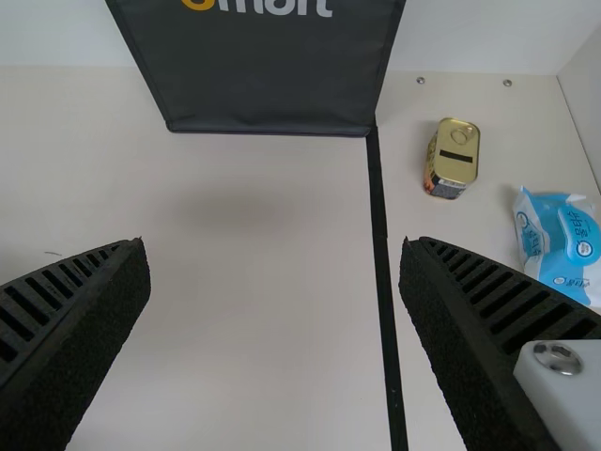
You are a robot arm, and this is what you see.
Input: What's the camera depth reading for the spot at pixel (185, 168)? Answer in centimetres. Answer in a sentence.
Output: The camera is 51.0 cm from the spot at pixel (185, 168).
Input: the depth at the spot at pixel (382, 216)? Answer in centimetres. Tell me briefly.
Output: 48.5 cm.
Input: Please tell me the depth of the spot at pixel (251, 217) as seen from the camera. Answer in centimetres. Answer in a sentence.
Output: The camera is 48.1 cm from the spot at pixel (251, 217).
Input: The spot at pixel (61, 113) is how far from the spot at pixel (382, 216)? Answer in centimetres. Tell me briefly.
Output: ~49.6 cm
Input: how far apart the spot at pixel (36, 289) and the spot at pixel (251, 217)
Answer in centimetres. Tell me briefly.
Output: Somewhere around 39.7 cm.
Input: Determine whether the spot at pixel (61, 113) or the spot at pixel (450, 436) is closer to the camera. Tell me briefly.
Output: the spot at pixel (450, 436)
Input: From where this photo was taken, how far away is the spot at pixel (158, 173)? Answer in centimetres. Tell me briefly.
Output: Somewhere near 50.6 cm.
